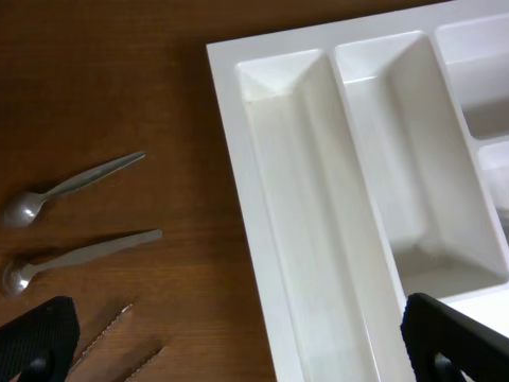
How far in the gripper's pointing direction does the spoon located at (23, 206) lie beyond the fingertips? Reply in plain English.
Looks like 17.3cm.
How far left/right must the TCP travel to sit in line with the spoon located at (23, 206)? Reply in plain English.
Just about 17.8cm to the left.
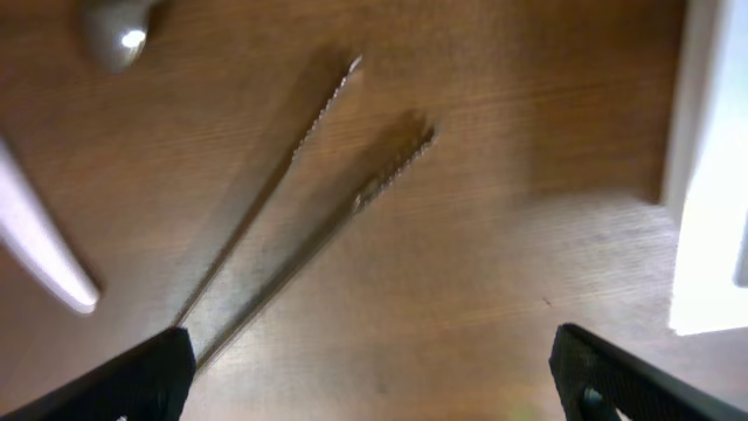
How far in the gripper's pointing direction does the pale white plastic handle located at (32, 239) lie beyond the fingertips? Reply in plain English.
Looks like 8.6cm.
How far left/right must the TCP travel to sit in line with the pale white plastic handle located at (32, 239)? Reply in plain English.
Just about 16.6cm to the left.
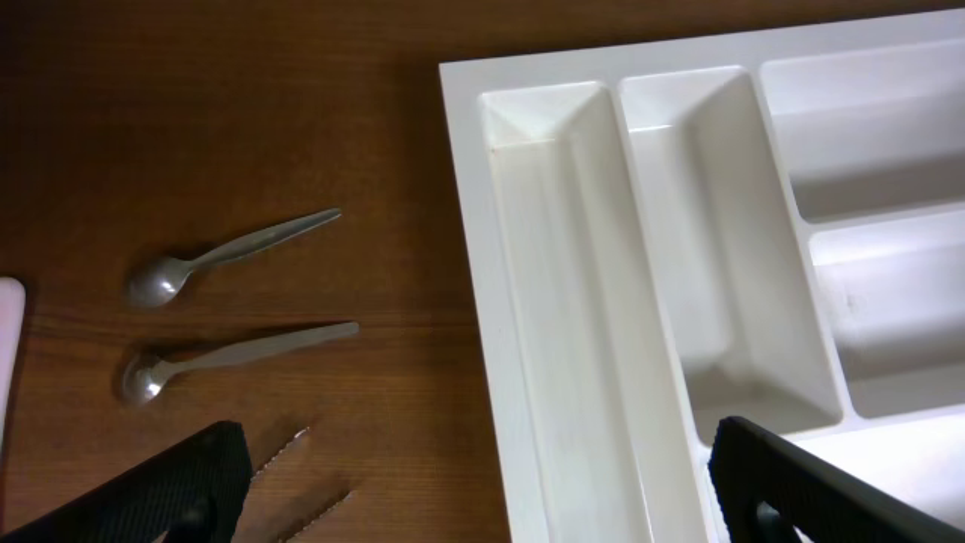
How far in the gripper's pointing direction does the spoon located at (156, 284) lie beyond the fingertips? Reply in plain English.
Looks like 17.2cm.
How far left/right must the TCP travel to sit in line with the spoon located at (156, 284)? Reply in plain English.
Just about 18.5cm to the left.
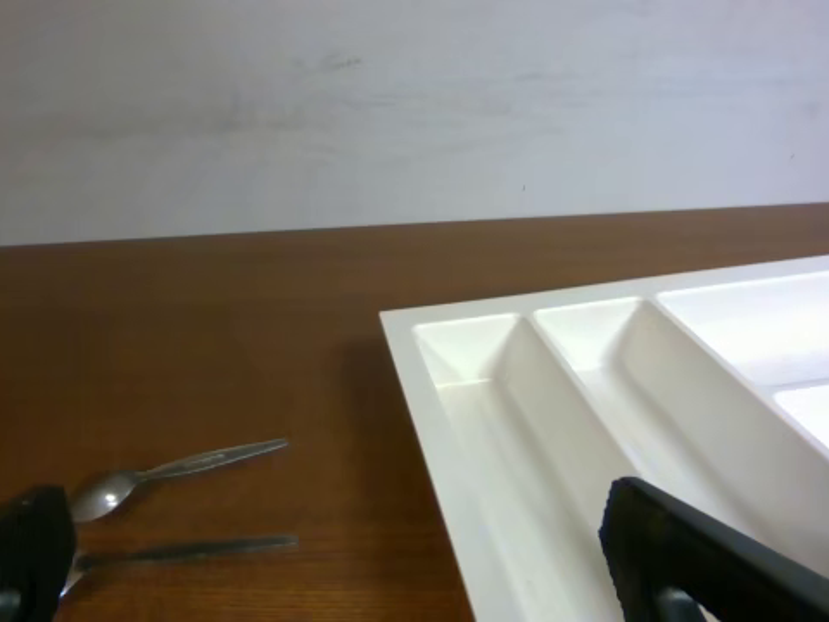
How far in the gripper's pointing direction does the spoon located at (101, 498) lie beyond the fingertips? Reply in plain English.
Looks like 16.2cm.
How far left/right must the TCP travel to sit in line with the spoon located at (101, 498)? Reply in plain English.
Just about 13.4cm to the left.
